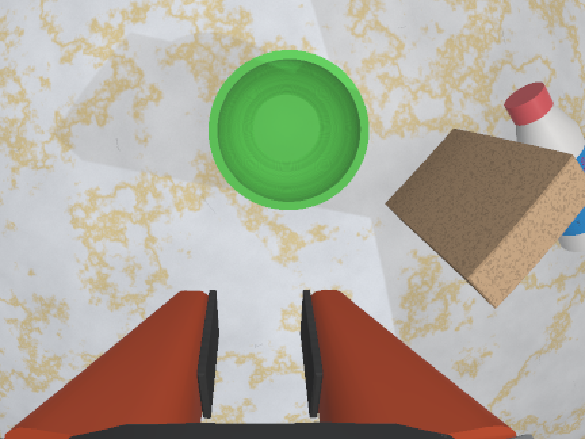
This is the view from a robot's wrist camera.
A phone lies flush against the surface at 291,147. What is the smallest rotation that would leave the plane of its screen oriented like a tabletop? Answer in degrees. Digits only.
0
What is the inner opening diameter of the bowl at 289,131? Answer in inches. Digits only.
3.0
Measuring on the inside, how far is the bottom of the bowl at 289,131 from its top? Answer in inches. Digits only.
1.1
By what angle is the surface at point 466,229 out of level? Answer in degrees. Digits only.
90
